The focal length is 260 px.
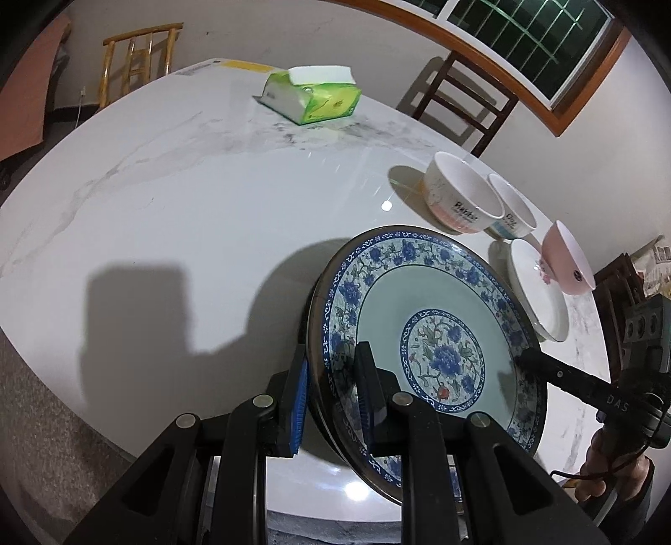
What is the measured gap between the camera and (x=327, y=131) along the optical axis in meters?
0.33

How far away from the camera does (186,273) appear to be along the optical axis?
165mm

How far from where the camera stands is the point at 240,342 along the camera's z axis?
0.16 meters

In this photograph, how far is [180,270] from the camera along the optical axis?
0.17 m

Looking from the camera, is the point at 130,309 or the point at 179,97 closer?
the point at 130,309

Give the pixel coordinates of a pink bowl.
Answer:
(566, 259)

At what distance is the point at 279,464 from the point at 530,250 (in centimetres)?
44.2

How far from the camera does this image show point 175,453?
4.9cm

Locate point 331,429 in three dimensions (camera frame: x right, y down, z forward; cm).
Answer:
(-0.1, 6.2, 9.8)

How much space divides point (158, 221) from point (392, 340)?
0.20 m

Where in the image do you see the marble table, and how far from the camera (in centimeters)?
[189, 217], 18.7 centimeters

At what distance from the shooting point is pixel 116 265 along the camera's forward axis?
14.6 centimetres

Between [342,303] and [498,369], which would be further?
[498,369]

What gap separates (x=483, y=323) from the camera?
0.598ft

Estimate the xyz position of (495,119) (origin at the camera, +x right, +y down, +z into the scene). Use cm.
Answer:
(67.8, -69.6, 75.8)

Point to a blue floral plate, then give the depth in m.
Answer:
(432,331), 0.164 m

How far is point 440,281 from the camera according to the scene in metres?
0.18

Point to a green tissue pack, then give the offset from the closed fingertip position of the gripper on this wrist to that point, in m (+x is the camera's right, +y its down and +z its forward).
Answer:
(313,94), offset (-0.029, -0.294, 0.150)

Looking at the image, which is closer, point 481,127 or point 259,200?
point 259,200

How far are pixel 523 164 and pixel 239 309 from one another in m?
1.46

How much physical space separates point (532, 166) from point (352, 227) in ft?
4.49
